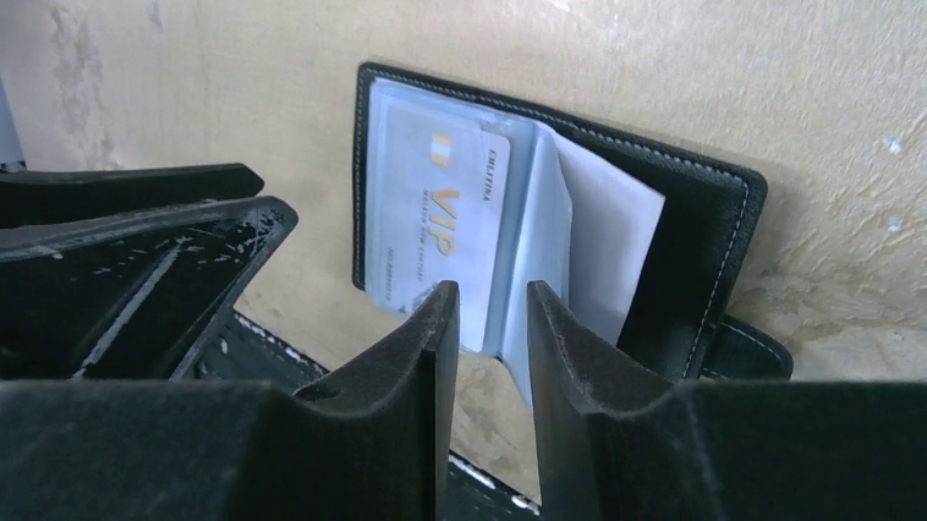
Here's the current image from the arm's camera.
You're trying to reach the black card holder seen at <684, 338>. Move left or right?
right
